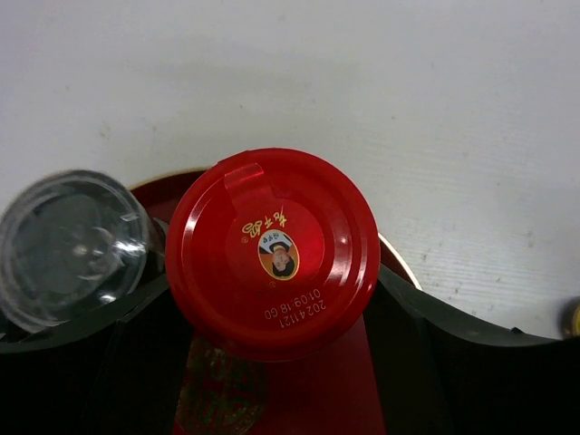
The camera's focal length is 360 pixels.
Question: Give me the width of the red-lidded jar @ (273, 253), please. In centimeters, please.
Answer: 6 cm.

